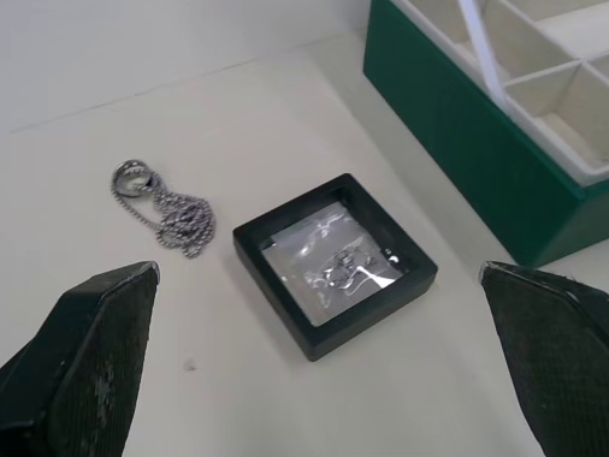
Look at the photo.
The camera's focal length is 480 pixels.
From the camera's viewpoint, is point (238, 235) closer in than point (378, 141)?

Yes

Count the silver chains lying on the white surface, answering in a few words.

One silver chain

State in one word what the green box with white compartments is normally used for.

Storage

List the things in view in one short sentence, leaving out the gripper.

A silver ball chain with rings, a square black frame with a clear plastic bag of small metal pieces, and a green box with white compartments are on a white surface.

